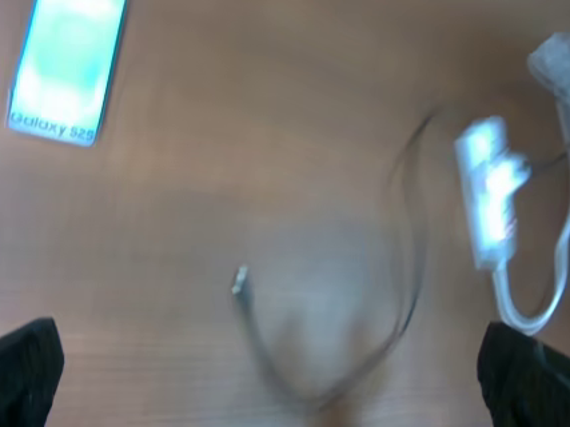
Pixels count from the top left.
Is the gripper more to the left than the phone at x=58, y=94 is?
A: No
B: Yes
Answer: A
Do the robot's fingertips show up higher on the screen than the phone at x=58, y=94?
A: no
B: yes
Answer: A
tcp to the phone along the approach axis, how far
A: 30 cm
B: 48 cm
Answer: A
